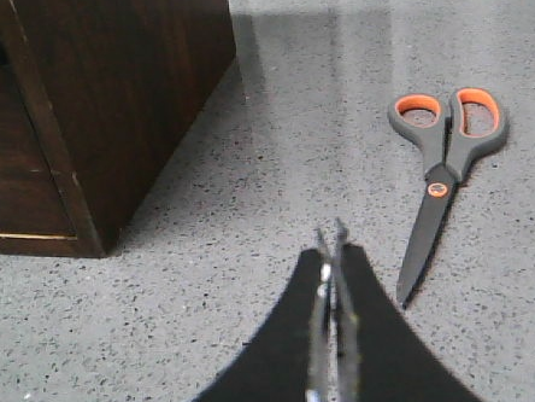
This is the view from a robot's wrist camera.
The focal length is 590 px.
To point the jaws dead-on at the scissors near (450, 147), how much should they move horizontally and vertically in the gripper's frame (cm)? right: 7.6cm and down: 6.8cm
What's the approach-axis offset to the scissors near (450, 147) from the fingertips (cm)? 23.7cm
